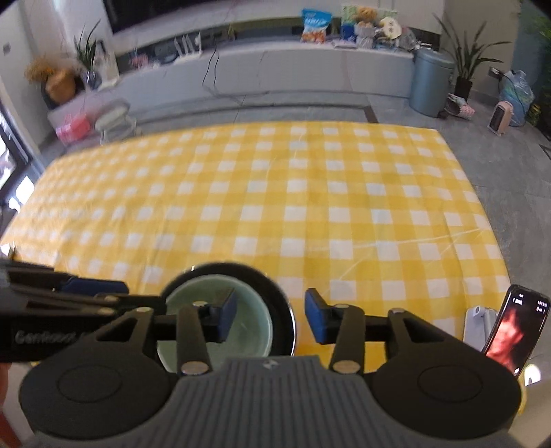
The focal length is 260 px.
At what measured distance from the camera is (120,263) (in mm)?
353

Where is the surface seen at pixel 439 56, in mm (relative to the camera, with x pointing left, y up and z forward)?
(-950, 991, 966)

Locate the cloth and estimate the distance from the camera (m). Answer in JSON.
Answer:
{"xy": [310, 206], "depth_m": 0.378}

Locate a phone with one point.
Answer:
[516,330]

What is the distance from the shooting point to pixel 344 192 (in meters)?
0.39

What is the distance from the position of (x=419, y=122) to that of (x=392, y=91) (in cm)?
34.6

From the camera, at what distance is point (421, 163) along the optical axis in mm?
414

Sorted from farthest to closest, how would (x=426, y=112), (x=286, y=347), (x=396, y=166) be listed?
1. (x=426, y=112)
2. (x=396, y=166)
3. (x=286, y=347)

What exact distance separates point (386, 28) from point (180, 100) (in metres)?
1.50

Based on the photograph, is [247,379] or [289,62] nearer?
[247,379]

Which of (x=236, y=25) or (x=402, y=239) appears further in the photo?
(x=236, y=25)

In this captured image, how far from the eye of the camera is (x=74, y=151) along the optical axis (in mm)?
1547

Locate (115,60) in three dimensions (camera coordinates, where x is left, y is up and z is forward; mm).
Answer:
(1283, 1409, 1478)

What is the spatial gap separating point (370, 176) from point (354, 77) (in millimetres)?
1353

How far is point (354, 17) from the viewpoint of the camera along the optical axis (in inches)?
46.00

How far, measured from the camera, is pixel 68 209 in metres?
0.46

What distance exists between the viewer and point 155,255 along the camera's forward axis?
1.166ft

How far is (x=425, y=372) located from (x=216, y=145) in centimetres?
52.2

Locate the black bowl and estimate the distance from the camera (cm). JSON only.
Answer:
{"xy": [278, 309], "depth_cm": 19.5}

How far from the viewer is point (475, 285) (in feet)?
0.88
